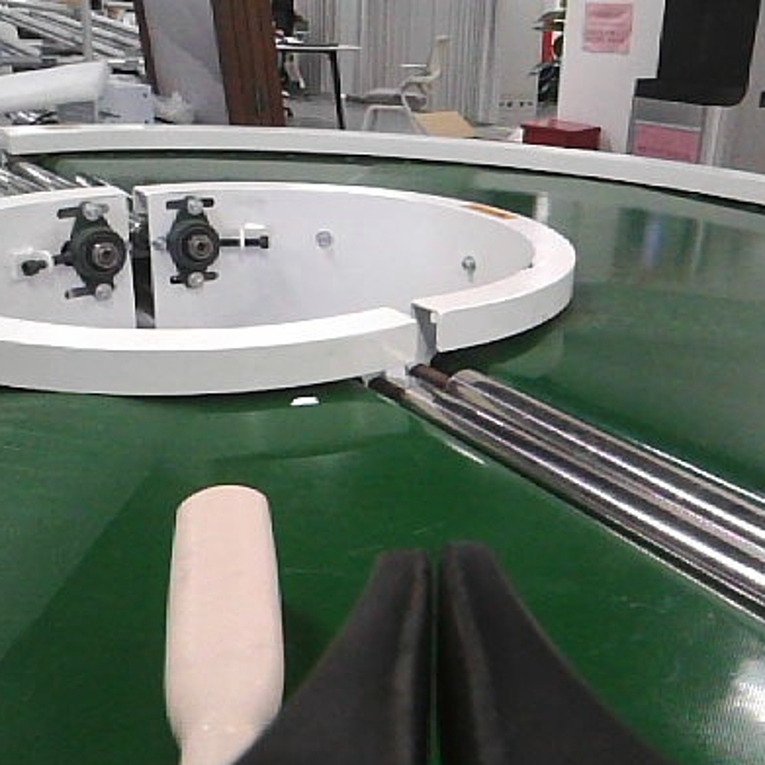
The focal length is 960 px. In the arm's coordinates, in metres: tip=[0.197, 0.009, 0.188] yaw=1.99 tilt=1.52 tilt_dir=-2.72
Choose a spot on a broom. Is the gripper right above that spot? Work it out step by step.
Broom: at (224, 625)
Spot straight below the gripper: below the picture
Gap right in the picture ≈ -0.058 m
Gap up in the picture ≈ 0.164 m
Picture right, in the arm's axes = (cos(yaw), sin(yaw)) = (cos(1.99), sin(1.99)) = (-0.407, 0.913)
Picture up, in the arm's axes = (-sin(yaw), cos(yaw)) = (-0.913, -0.407)
Move = gap right · picture right + gap up · picture up = -0.058 · (-0.407, 0.913) + 0.164 · (-0.913, -0.407) = (-0.126, -0.120) m
Goal = tip + move = (0.197, 0.009) + (-0.126, -0.120) = (0.071, -0.111) m
Length of the move = √((-0.126)² + (-0.120)²) = 0.174 m
Lined up (within 0.02 m)? 0.174 ≥ 0.02, so no
